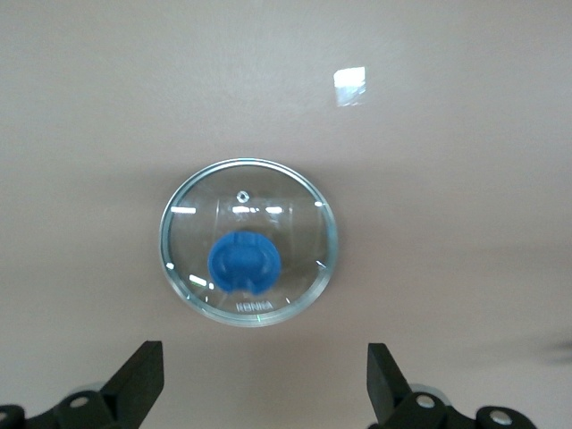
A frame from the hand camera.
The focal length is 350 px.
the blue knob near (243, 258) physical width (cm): 6.1
